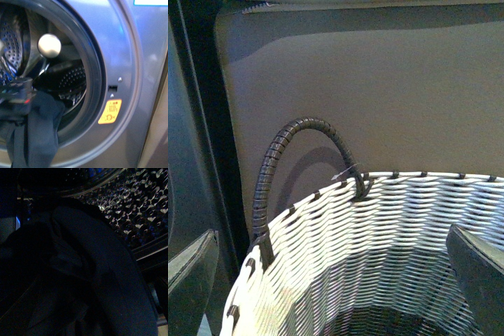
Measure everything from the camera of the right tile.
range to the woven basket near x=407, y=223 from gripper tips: 11 inches
